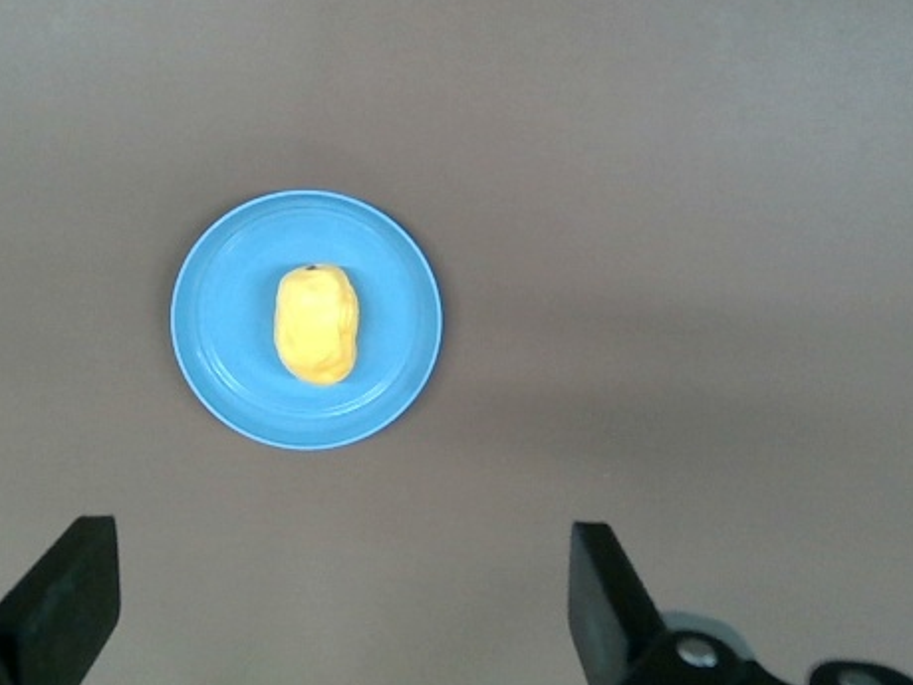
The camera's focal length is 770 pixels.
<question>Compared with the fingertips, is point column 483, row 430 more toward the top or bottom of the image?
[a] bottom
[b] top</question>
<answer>b</answer>
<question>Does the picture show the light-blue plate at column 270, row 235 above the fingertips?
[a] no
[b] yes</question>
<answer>b</answer>
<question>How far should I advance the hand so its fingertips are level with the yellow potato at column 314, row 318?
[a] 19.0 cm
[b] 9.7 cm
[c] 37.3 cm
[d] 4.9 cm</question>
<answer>c</answer>
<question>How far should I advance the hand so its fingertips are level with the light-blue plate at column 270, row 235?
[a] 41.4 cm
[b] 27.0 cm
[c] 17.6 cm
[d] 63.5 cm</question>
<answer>a</answer>
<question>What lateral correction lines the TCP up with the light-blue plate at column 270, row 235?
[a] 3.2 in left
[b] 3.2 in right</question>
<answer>a</answer>
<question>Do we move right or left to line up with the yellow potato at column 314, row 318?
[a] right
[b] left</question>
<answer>b</answer>
